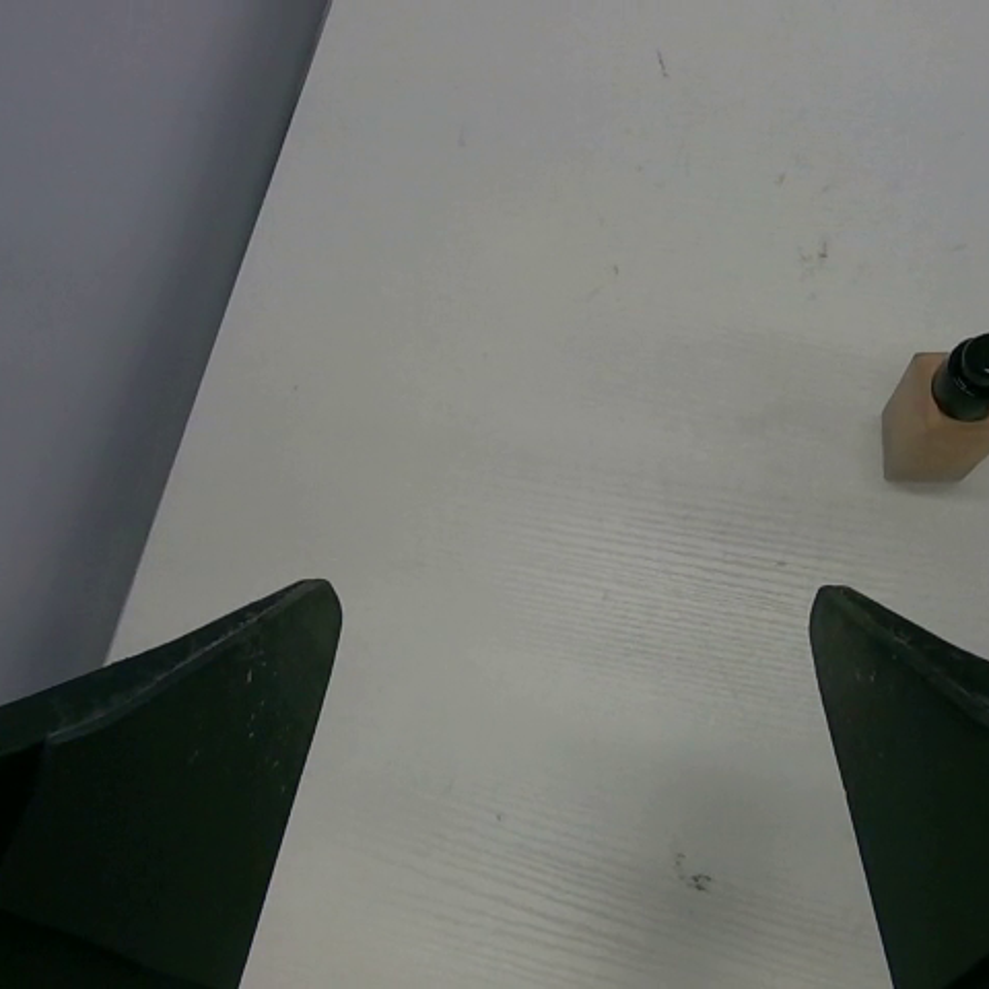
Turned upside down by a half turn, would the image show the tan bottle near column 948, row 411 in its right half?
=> No.
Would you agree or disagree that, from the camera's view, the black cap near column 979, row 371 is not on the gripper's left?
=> Agree.
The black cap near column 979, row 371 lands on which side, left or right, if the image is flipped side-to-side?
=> Left.
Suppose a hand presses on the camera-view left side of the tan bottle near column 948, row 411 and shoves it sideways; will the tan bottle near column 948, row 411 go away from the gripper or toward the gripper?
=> Away from the gripper.
